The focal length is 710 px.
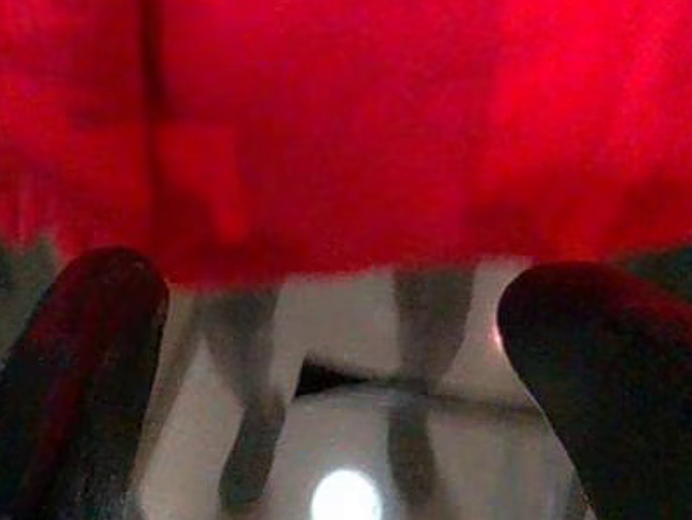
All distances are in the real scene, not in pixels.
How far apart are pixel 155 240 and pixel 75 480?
0.266 ft

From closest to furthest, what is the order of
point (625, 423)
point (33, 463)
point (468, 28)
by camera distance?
point (33, 463)
point (625, 423)
point (468, 28)

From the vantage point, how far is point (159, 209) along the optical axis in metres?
0.137

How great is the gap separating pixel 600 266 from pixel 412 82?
4.6 cm

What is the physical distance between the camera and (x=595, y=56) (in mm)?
117

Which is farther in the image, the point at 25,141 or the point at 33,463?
the point at 25,141

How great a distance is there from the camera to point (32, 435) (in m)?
0.060

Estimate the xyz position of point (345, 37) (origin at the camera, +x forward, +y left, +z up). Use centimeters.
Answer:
(11.5, 0.0, 3.6)

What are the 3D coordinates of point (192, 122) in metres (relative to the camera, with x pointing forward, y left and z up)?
(0.126, 0.028, 0.025)

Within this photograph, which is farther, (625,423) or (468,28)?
(468,28)

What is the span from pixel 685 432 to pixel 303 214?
8.5 centimetres

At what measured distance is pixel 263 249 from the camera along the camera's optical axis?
145 mm

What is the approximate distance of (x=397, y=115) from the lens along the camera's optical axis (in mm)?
124

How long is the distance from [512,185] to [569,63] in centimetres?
2.4

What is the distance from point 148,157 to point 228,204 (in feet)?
0.060

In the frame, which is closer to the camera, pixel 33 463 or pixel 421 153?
pixel 33 463

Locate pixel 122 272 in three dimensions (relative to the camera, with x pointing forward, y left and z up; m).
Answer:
(0.089, 0.029, -0.002)

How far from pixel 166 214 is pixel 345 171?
37 millimetres

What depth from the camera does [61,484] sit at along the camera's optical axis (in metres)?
0.060

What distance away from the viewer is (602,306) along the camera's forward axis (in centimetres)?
8.5

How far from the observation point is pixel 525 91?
0.121 m

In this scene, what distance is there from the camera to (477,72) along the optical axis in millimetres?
119

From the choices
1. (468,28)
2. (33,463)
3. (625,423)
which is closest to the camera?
(33,463)
